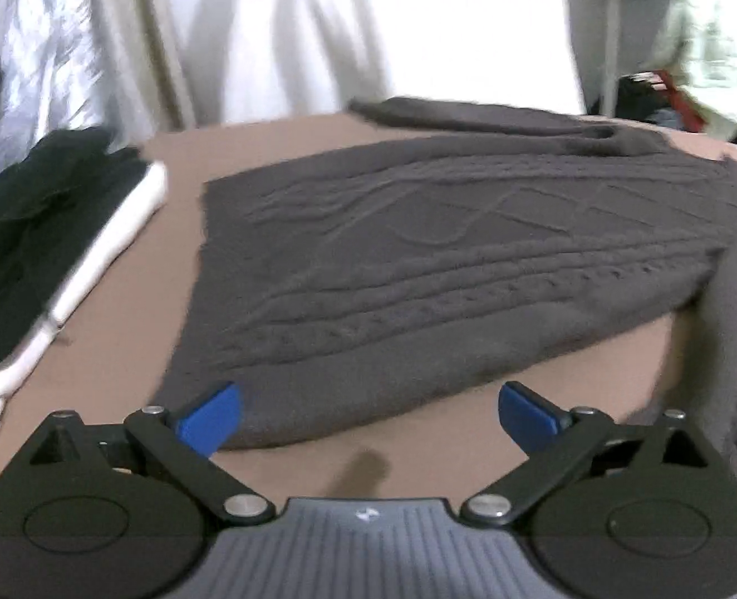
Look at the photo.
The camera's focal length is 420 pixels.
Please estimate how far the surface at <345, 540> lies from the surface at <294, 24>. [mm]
909mm
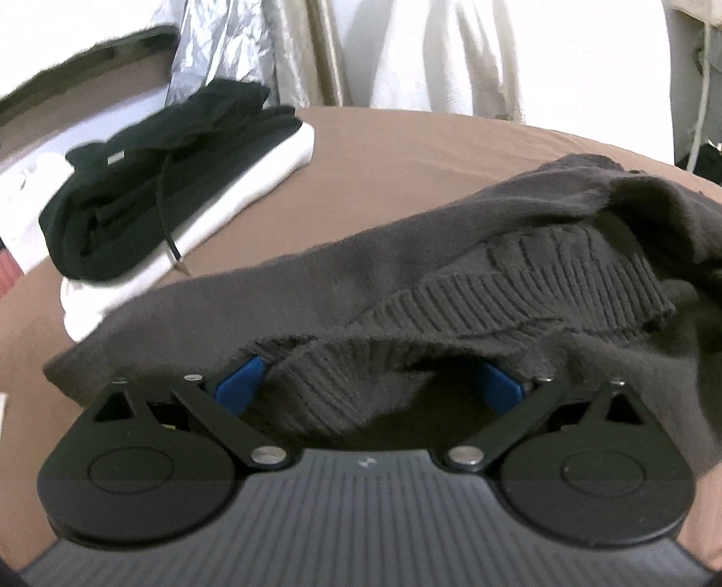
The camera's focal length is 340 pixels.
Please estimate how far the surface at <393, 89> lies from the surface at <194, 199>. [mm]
688mm
